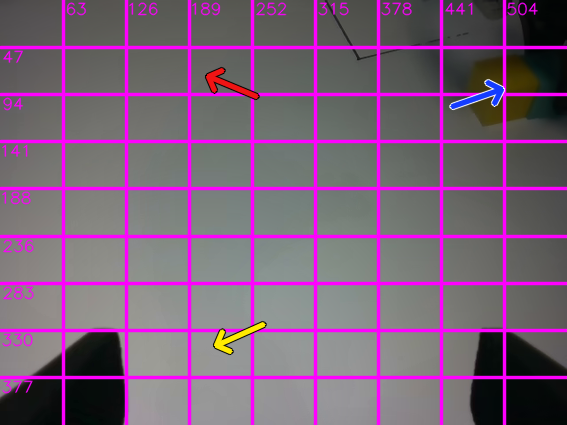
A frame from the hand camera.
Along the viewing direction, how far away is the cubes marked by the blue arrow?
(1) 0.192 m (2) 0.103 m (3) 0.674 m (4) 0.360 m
(4)
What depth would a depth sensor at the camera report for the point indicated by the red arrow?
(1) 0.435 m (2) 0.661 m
(1)
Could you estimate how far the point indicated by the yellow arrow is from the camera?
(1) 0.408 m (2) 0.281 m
(2)
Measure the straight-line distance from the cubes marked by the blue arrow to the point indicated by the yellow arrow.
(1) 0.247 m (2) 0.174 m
(1)
